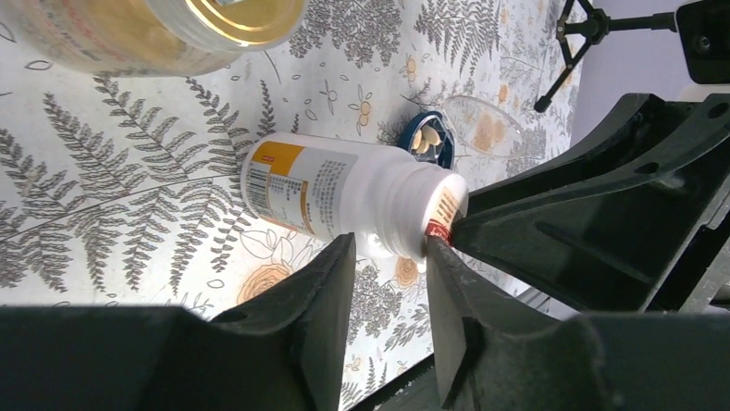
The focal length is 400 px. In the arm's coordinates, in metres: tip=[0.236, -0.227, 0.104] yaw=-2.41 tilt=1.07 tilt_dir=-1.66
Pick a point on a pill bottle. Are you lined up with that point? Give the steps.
Pill bottle: at (330, 188)
Going straight down, the gripper lands at: (372, 238)
Error right in the image ~ -0.002 m
Error up in the image ~ 0.018 m
Image right, in the arm's axes = (cos(yaw), sin(yaw)) = (cos(-2.41), sin(-2.41)) = (-0.744, -0.668)
Image up, in the arm's axes = (-sin(yaw), cos(yaw)) = (0.668, -0.744)
Move = error right * image right + error up * image up = -0.002 * (-0.744, -0.668) + 0.018 * (0.668, -0.744) = (0.014, -0.012) m
New position = tip + move = (0.236, -0.227) + (0.014, -0.012) = (0.250, -0.239) m
Length of the move = sqrt(0.014**2 + (-0.012)**2) = 0.018 m
Lined up (within 0.02 m)? 0.018 < 0.02, so yes
